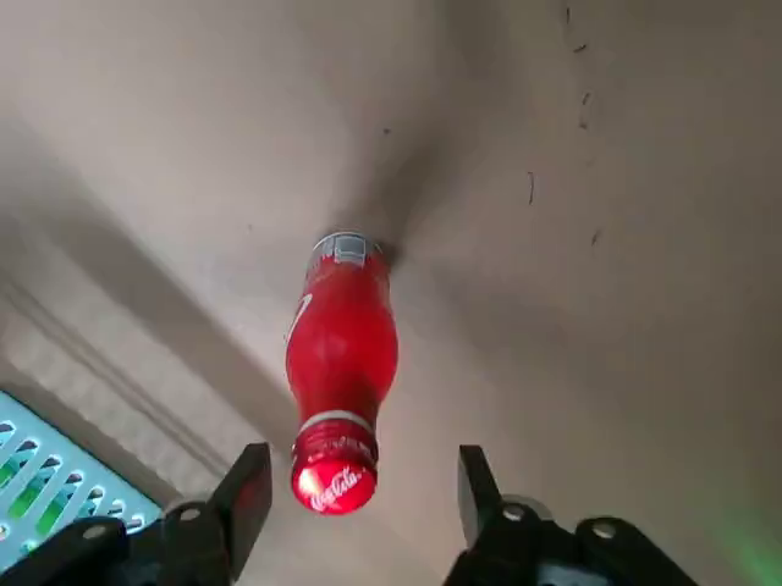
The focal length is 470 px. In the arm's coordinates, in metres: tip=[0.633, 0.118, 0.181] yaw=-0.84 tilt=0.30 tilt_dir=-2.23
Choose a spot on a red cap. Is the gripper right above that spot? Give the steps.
Red cap: at (334, 484)
Going straight down, the gripper lands at: (366, 460)
Error right in the image ≈ -0.010 m
Error up in the image ≈ -0.001 m
Image right, in the arm's axes = (cos(yaw), sin(yaw)) = (cos(-0.84), sin(-0.84)) = (0.667, -0.745)
Image up, in the arm's axes = (-sin(yaw), cos(yaw)) = (0.745, 0.667)
Move = error right · image right + error up · image up = -0.010 · (0.667, -0.745) + (-0.001) · (0.745, 0.667) = (-0.007, 0.007) m
Target = tip + move = (0.633, 0.118) + (-0.007, 0.007) = (0.626, 0.125) m
Distance to move = √((-0.007)² + 0.007²) = 0.010 m
Lined up (within 0.02 m)? 0.010 < 0.02, so yes
